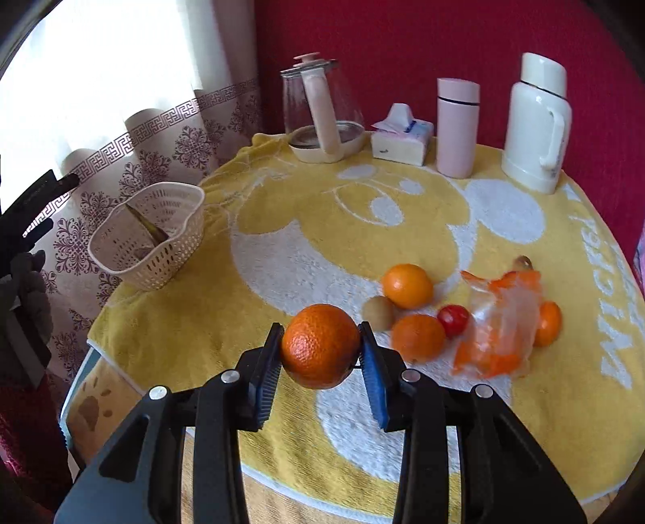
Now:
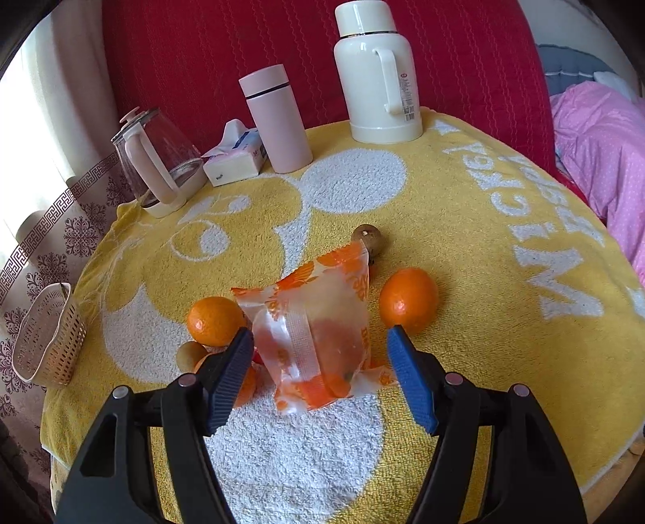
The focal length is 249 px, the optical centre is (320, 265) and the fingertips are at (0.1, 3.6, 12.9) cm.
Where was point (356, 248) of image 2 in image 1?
[537, 274]
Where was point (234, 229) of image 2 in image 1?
[408, 209]
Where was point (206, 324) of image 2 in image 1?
[403, 286]
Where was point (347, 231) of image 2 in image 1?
[504, 252]
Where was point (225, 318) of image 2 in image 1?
[422, 287]
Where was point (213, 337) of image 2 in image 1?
[408, 301]
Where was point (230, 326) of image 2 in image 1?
[423, 296]
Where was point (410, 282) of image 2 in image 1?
[553, 312]
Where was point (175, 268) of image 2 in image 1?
[340, 218]
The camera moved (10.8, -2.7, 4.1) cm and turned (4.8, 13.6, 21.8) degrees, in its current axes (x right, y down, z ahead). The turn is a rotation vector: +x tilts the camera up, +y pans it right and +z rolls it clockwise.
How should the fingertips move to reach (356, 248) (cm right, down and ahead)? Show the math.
In image 1: (537, 274)
Lens distortion: too large to triangulate
Depth by eye ≈ 13.5 cm
Right of the camera = (x - centre x) × depth / focal length = (356 - 320) × 13.5 / 249 = 2.0 cm
Down from the camera = (y - centre y) × depth / focal length = (248 - 265) × 13.5 / 249 = -0.9 cm
Offset = (right, down, depth) - fingertips = (2.0, -0.9, 13.5) - (0.1, 3.6, 12.9) = (1.9, -4.5, 0.6) cm
If I closed now, would that point be between the fingertips? no
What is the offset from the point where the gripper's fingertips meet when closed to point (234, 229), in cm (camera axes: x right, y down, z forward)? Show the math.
In image 1: (408, 209)
Lens distortion: too large to triangulate
Depth by eye ≈ 27.0 cm
Right of the camera ≈ -9.8 cm
Down from the camera ≈ -4.1 cm
Offset = (right, down, depth) - fingertips = (-9.8, -4.1, 27.0) - (0.1, 3.6, 12.9) = (-9.9, -7.7, 14.1) cm
If I closed now, would that point be between the fingertips? no
